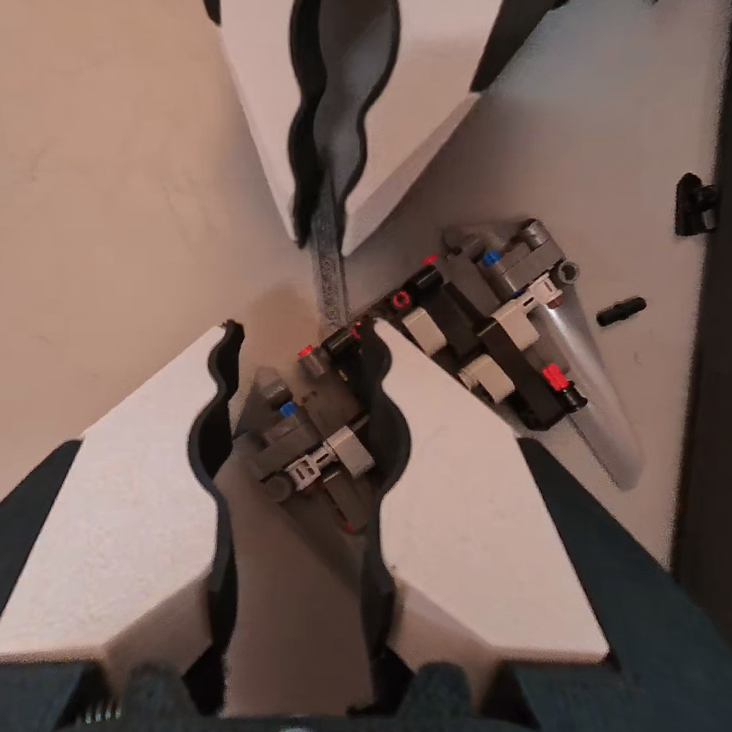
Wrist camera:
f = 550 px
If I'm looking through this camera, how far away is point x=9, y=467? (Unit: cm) About 15.6 centimetres.
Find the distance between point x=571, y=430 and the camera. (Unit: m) About 0.199 metres.
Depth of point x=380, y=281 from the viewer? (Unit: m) About 0.188 metres.
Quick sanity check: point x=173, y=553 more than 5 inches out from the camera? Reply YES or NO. NO.
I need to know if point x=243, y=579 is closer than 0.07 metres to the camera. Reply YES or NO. NO.
